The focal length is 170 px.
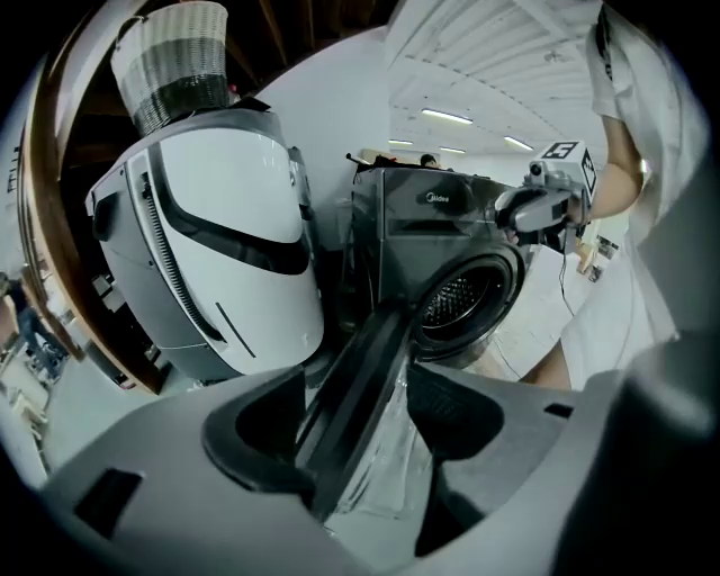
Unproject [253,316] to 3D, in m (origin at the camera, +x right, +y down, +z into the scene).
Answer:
(-0.301, 0.092, 0.438)

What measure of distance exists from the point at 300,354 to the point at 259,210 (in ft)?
1.642

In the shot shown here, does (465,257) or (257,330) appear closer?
(465,257)

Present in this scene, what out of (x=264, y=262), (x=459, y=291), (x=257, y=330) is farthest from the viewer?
(x=459, y=291)

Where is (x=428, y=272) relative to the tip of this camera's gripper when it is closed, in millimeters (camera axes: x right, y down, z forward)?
(153, -81, 267)

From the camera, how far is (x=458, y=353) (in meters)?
0.638

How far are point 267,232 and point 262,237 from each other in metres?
0.019

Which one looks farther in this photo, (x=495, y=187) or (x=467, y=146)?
(x=467, y=146)

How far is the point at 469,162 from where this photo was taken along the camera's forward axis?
515.0 cm

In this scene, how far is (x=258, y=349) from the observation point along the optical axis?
48.6 centimetres

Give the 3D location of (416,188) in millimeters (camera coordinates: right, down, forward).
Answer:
(105, -175, 274)

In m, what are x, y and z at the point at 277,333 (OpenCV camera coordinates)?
(-0.259, 0.156, 0.500)

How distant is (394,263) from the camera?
0.359 m

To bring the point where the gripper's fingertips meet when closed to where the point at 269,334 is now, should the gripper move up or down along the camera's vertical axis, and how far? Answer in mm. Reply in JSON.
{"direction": "down", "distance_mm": 103}

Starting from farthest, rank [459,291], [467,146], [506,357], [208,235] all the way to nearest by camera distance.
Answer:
[467,146] → [506,357] → [459,291] → [208,235]

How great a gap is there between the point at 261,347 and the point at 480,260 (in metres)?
0.691

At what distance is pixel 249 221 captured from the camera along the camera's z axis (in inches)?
13.77

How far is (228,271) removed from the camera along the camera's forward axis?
35.8cm

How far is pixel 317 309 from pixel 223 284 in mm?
368

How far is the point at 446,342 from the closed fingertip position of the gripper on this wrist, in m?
0.608

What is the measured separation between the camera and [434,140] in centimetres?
440.0

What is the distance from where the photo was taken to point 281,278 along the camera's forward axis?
449 millimetres

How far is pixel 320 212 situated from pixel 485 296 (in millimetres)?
1533

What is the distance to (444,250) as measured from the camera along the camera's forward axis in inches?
13.68

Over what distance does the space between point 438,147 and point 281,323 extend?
7.645m

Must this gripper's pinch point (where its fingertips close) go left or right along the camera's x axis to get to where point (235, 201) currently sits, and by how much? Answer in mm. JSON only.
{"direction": "left", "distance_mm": 287}

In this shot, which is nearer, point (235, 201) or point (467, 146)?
point (235, 201)
